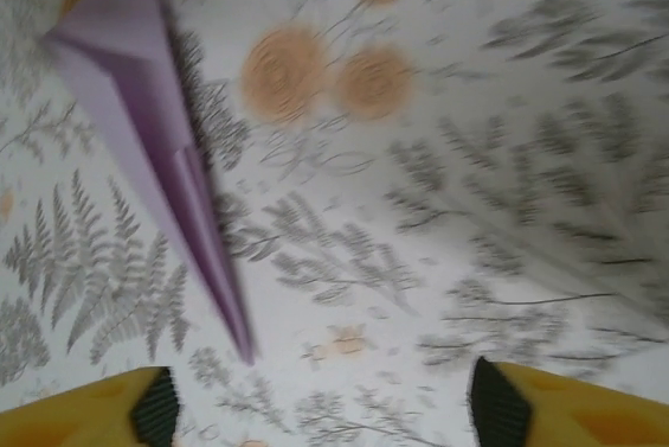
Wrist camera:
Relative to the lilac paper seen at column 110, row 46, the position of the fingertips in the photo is lower.
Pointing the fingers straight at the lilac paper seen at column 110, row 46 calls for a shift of 0.108 m to the left and 0.048 m up.
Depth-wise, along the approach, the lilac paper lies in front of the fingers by 0.180 m.
